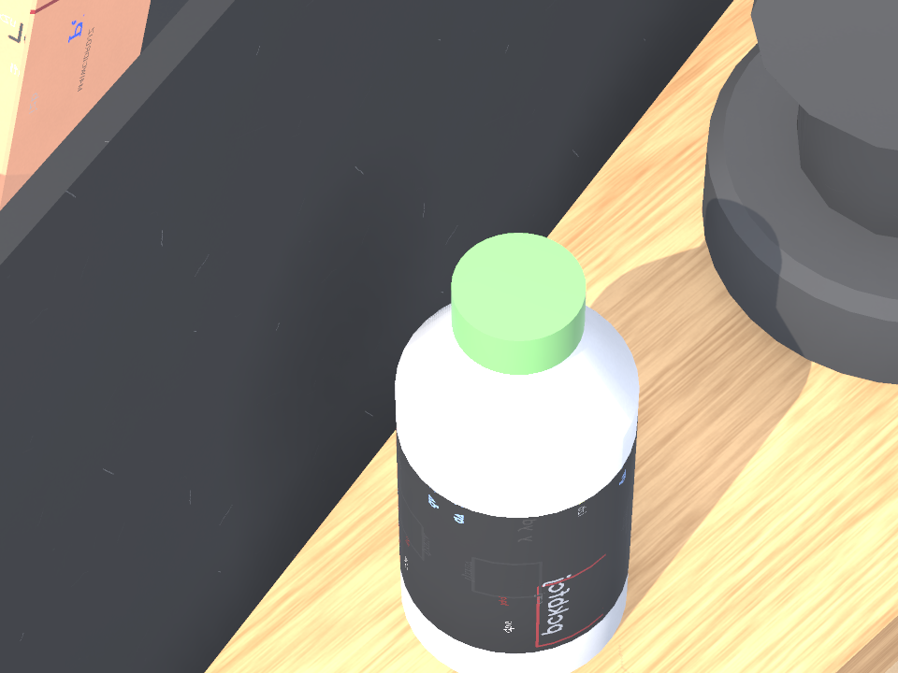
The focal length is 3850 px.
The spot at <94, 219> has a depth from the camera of 30.3 in.
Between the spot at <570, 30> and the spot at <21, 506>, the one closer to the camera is the spot at <21, 506>.
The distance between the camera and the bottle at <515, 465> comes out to 34.2 in.
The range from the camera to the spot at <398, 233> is 36.4 in.
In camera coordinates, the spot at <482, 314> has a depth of 33.5 in.
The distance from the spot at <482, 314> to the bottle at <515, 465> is 1.5 in.
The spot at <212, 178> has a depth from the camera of 32.0 in.
